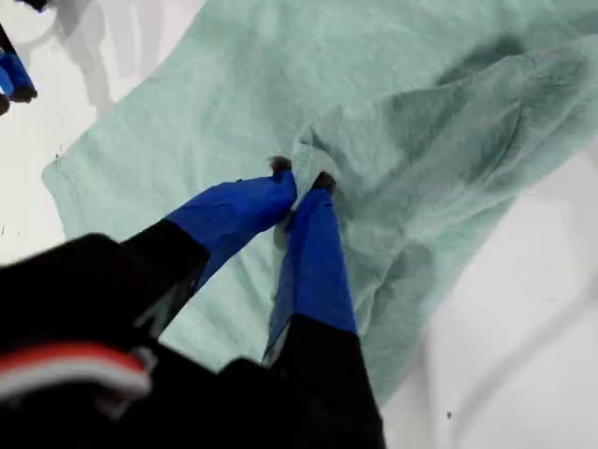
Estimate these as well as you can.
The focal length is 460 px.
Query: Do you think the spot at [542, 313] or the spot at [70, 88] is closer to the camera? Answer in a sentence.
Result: The spot at [542, 313] is closer to the camera.
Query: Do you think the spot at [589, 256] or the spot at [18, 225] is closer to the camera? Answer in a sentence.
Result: The spot at [589, 256] is closer to the camera.
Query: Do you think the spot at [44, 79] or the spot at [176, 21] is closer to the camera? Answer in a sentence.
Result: The spot at [176, 21] is closer to the camera.
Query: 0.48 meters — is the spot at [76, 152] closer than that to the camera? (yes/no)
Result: Yes.
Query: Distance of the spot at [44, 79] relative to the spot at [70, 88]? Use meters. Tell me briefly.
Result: About 0.033 meters, straight-line.
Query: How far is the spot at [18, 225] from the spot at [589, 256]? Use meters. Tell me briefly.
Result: About 0.435 meters, straight-line.
